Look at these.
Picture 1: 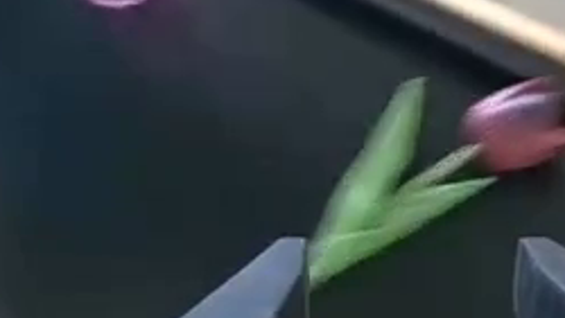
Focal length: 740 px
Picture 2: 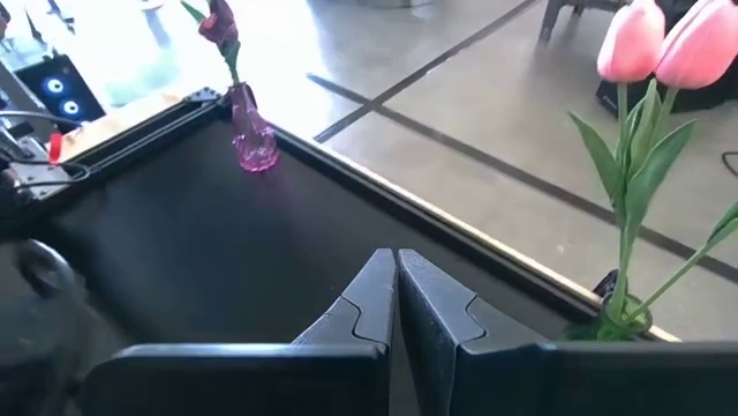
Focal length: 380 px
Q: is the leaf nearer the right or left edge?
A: right
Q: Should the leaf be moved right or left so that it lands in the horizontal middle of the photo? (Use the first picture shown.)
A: left
